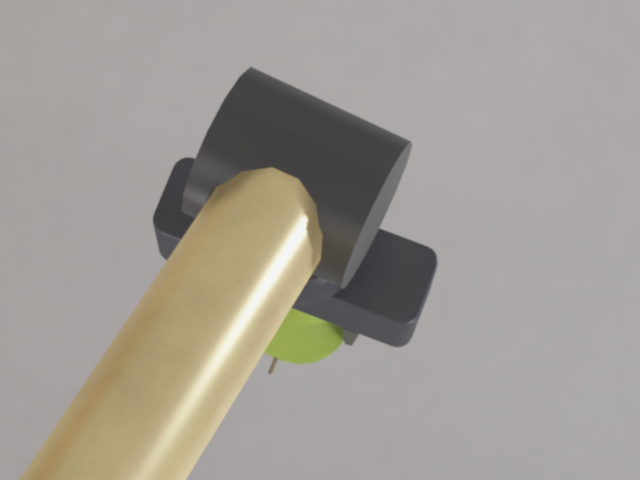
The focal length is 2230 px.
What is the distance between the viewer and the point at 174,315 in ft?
2.980

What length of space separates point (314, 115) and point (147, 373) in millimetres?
155

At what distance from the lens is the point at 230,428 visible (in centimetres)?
250.1

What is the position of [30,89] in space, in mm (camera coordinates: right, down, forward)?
(-338, -176, 2608)

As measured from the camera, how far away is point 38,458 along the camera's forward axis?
34.23 inches

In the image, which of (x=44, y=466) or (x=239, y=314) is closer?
(x=44, y=466)

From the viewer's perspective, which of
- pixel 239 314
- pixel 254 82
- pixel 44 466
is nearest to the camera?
pixel 44 466

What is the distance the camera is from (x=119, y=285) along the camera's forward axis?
254.4 centimetres

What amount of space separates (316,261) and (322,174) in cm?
3.8

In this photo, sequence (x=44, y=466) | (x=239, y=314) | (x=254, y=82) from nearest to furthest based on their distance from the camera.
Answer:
(x=44, y=466) → (x=239, y=314) → (x=254, y=82)

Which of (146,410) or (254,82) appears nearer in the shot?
(146,410)

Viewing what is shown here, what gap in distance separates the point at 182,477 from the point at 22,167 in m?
1.726

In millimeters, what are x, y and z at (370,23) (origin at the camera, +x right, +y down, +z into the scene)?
(60, -256, 2635)

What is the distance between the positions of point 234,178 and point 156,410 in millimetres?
132

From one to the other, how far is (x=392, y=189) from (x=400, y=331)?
5.20 inches

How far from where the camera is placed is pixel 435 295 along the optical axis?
254.5cm

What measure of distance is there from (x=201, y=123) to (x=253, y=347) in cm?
168.7

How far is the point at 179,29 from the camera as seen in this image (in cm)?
263.0

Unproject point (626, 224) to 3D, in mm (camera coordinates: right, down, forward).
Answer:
(353, -18, 2571)

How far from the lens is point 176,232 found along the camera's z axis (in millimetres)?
1115

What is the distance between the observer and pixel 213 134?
38.17 inches

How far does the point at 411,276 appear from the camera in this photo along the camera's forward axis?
43.78 inches
